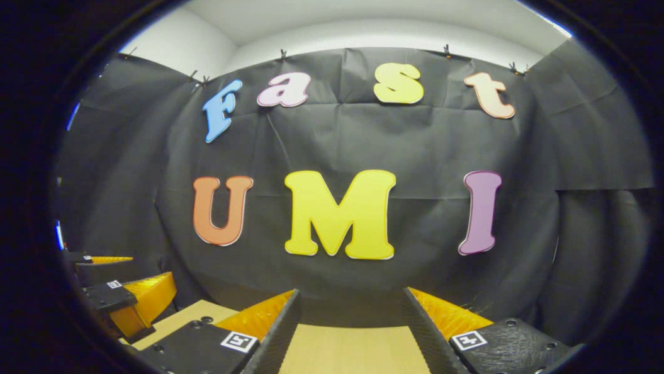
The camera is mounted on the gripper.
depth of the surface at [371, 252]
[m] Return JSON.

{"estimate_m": 0.565}

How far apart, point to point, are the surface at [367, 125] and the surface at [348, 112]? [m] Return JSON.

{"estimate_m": 0.094}

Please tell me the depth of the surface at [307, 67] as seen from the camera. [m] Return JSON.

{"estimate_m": 0.766}

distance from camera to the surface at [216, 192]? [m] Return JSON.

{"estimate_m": 0.697}

